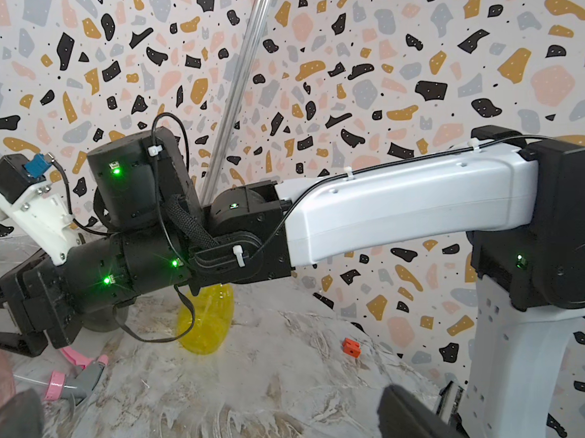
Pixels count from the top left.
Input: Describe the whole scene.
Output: A black and white robot arm with cables running along it stretches across the view above a marble-patterned surface. Behind it are walls with a multicoloured speckled pattern. A few objects lie on the surface, including a yellow see-through container, a small bright block and a pink and grey plastic piece.
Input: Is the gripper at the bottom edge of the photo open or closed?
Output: The gripper is open, with its two dark fingertips far apart.
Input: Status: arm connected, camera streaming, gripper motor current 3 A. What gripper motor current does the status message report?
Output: The reported gripper motor current is 3 A.
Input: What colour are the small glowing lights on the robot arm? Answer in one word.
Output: Green
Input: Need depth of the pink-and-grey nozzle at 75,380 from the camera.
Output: 37.2 centimetres
